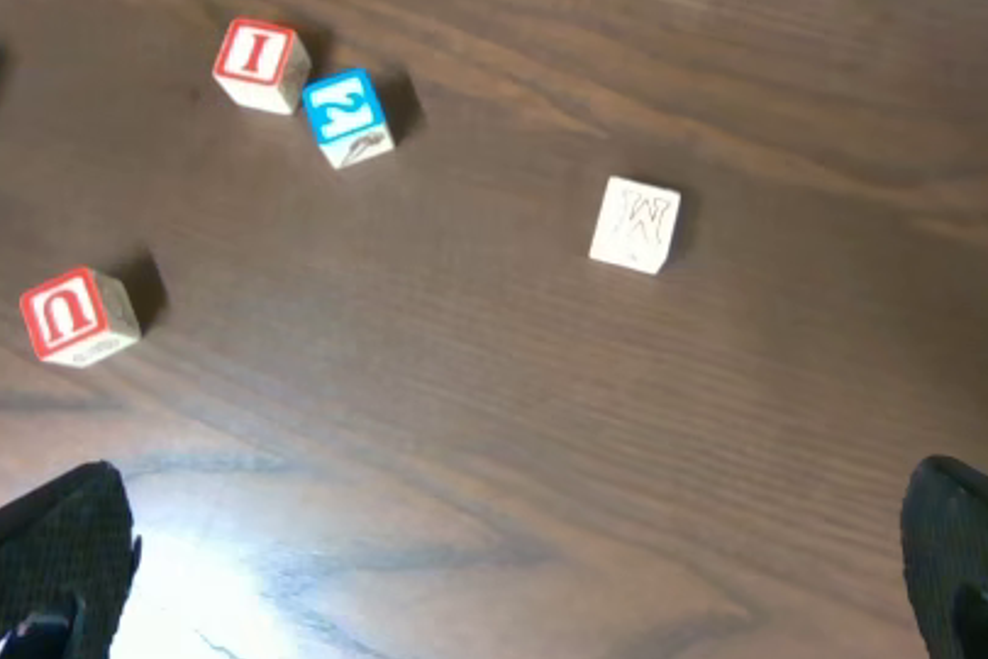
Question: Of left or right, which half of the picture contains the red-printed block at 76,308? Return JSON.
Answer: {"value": "left"}

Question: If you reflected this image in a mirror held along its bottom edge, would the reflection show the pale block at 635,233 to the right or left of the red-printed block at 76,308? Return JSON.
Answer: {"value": "right"}

